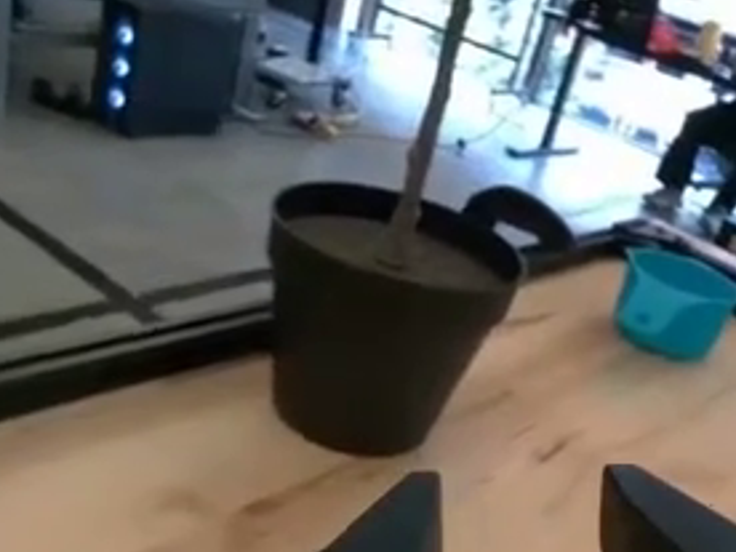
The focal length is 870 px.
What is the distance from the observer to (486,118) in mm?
4700

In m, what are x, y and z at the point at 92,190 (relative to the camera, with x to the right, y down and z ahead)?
(-0.894, -0.271, 2.946)

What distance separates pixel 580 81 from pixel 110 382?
14.895 feet

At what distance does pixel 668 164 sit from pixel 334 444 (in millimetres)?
3995

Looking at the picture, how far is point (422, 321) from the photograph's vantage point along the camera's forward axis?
0.368 m

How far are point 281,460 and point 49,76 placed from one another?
370.4 centimetres

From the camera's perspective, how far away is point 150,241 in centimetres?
268.5

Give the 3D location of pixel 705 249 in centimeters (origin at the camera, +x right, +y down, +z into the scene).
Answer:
(33.6, -2.7, 84.0)

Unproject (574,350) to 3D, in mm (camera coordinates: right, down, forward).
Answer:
(142, 51, 580)

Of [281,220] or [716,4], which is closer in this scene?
[281,220]

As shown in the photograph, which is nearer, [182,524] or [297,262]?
[182,524]

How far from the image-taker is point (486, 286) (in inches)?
16.13

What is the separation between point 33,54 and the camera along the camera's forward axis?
3.840m

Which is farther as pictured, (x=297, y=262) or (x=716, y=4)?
(x=716, y=4)

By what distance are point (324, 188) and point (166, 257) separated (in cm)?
221.0

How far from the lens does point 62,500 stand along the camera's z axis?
0.333 meters

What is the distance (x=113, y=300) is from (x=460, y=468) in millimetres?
1978

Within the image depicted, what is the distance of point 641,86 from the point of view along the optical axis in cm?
446.7

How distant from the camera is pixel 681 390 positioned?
56.3 centimetres

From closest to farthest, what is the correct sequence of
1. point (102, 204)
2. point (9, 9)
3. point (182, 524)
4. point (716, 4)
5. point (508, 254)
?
point (182, 524) < point (508, 254) < point (102, 204) < point (9, 9) < point (716, 4)

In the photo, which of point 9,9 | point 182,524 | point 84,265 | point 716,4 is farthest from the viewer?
point 716,4

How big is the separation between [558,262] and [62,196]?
2403mm

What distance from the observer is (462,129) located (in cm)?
453.5
